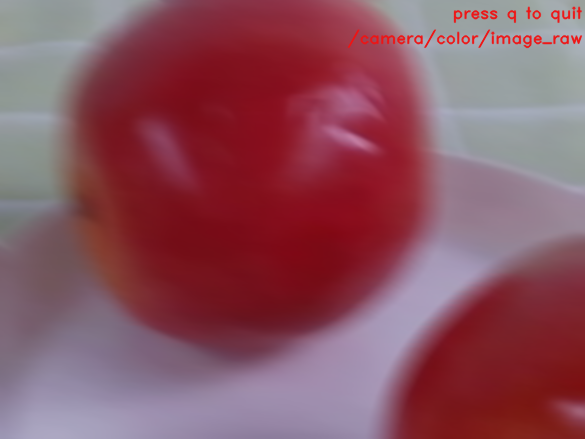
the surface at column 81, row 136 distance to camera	262 millimetres
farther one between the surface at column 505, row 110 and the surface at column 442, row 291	the surface at column 505, row 110
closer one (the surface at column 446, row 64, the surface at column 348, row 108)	the surface at column 348, row 108
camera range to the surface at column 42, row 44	418 millimetres
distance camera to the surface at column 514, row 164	377 millimetres
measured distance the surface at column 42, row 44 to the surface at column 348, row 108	190 millimetres
